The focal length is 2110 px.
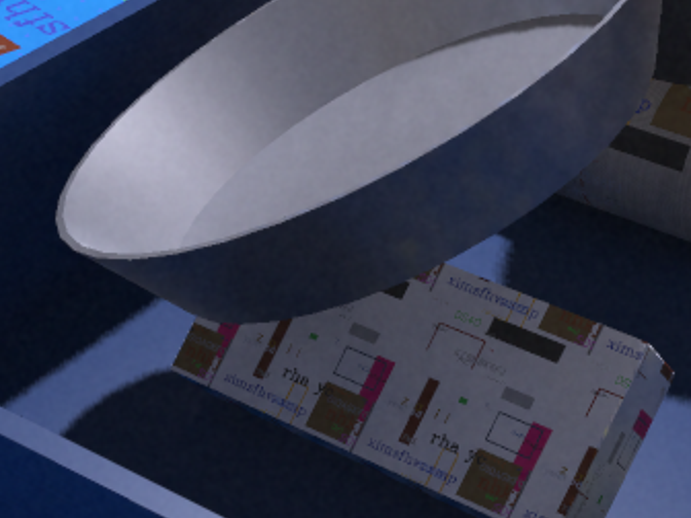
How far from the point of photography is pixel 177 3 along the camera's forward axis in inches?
35.22

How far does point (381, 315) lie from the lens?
78.6 centimetres

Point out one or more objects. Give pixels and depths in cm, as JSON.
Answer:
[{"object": "pan", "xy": [391, 95], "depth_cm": 83.0}]

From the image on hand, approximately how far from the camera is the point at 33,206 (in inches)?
33.76

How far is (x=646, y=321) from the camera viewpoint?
0.902m

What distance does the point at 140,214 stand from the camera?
0.802m

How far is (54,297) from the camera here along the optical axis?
0.890m

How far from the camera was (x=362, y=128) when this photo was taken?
814mm
